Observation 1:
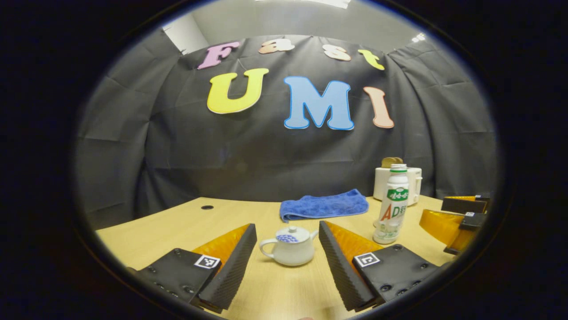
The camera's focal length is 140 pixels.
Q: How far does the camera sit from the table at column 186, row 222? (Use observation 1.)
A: 0.354m.
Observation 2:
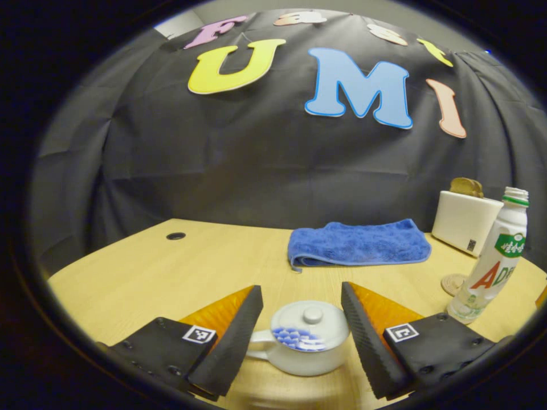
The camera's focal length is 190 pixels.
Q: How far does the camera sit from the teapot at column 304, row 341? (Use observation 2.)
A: 0.084m.
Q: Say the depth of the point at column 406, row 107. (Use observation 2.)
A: 0.382m.
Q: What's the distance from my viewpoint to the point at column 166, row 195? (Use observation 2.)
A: 0.574m.
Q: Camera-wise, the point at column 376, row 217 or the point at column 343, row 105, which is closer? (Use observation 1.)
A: The point at column 376, row 217.
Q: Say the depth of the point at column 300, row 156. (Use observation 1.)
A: 0.637m.
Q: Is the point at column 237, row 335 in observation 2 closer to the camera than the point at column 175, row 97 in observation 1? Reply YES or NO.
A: YES.
